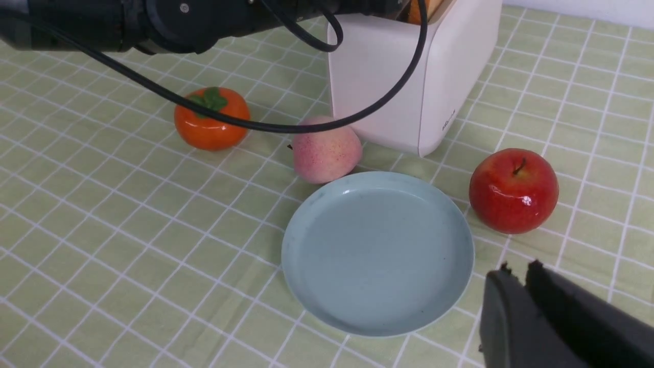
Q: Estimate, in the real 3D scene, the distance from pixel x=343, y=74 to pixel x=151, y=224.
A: 0.272 metres
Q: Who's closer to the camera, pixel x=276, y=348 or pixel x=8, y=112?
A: pixel x=276, y=348
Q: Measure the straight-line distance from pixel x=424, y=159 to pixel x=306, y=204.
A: 0.151 metres
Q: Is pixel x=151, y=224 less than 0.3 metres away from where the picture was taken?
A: no
